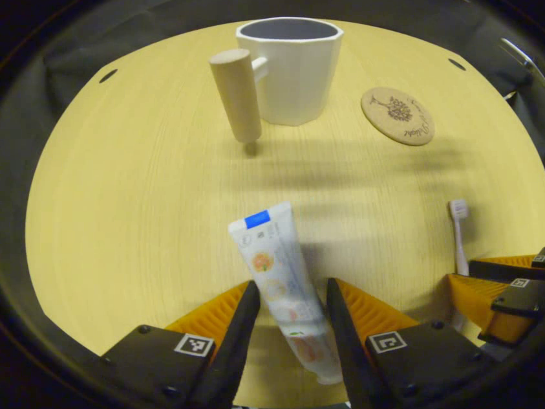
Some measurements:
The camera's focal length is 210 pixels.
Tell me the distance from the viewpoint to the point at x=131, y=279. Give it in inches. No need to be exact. 6
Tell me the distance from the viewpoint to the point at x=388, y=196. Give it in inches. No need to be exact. 6
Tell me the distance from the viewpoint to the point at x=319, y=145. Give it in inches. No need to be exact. 7
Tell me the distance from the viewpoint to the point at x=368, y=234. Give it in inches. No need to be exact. 6
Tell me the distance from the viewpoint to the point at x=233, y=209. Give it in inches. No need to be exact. 6
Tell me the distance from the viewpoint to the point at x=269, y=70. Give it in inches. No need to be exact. 5
